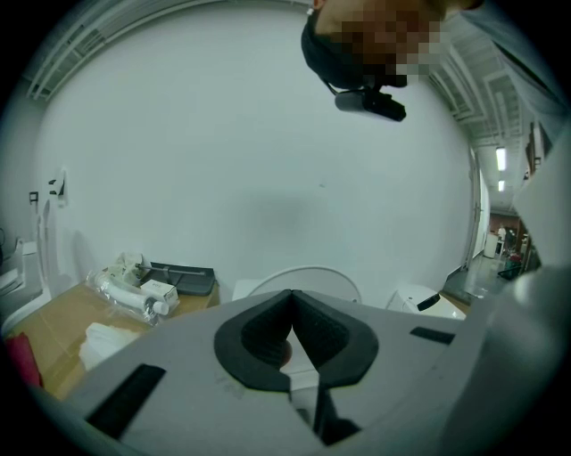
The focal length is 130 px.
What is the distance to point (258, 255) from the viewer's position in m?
0.47

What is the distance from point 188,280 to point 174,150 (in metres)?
0.48

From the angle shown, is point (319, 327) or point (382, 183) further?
point (382, 183)

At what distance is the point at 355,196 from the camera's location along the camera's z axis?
510mm

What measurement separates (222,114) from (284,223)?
1.524 feet

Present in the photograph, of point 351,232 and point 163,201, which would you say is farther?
point 351,232

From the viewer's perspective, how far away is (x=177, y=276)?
0.41 metres

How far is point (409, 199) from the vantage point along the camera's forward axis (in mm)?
579

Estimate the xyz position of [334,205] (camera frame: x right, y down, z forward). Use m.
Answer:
(0.187, -0.082, 0.498)

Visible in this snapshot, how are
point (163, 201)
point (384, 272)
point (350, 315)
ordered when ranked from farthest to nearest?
point (384, 272) > point (163, 201) > point (350, 315)

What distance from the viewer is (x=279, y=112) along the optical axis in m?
0.41

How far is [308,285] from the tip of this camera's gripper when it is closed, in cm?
20.6

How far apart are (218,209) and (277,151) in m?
0.28

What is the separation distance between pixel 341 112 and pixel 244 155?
454mm

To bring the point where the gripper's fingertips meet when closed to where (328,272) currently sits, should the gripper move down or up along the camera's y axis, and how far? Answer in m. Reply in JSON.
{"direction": "down", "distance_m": 0.058}

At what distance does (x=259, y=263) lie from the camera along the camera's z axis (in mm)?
477

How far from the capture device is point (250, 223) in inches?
17.81

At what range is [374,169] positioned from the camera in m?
0.51

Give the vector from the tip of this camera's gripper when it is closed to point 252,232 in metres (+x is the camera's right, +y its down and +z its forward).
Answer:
(-0.121, -0.034, 0.348)

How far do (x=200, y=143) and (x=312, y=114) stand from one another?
434mm

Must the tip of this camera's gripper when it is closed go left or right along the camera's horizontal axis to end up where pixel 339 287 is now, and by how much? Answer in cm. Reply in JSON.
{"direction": "right", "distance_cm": 12.7}

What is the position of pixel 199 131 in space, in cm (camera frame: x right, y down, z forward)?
(-30.5, -33.8, 36.9)

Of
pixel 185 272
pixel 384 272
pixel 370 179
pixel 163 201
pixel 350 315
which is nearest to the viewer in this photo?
pixel 350 315

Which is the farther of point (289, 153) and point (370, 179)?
point (370, 179)

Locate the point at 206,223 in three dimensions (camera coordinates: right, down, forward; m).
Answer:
(-0.272, -0.011, 0.425)

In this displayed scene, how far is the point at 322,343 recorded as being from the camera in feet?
0.22

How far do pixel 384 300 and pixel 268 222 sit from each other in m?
0.83
